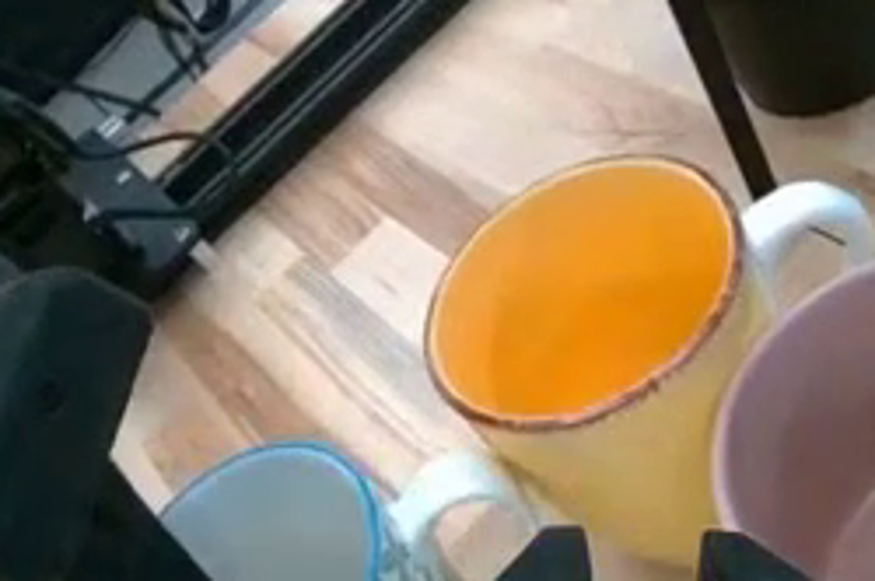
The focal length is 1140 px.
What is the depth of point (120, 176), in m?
0.736
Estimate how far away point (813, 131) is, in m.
0.516
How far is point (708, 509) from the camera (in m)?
0.301
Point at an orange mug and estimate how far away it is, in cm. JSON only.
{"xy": [596, 323], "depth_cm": 33.5}
